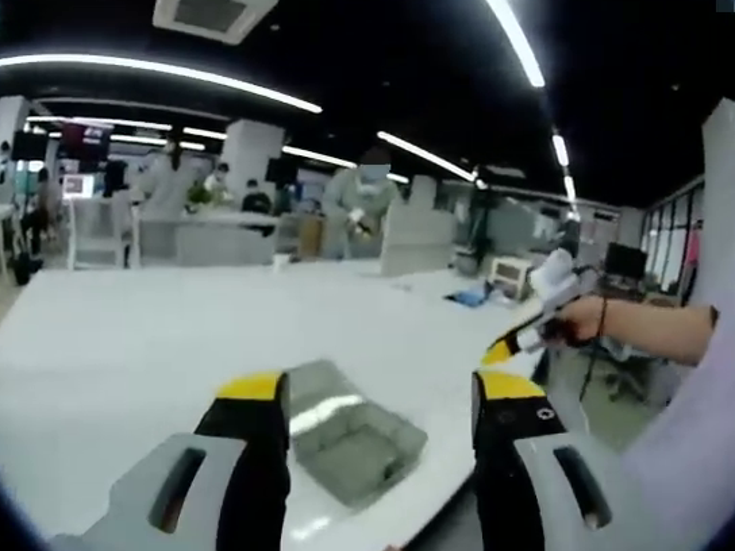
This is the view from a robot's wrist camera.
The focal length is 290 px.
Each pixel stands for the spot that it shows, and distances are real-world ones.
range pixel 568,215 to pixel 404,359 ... 552cm.
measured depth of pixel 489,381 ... 10cm.
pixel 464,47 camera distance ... 209cm.
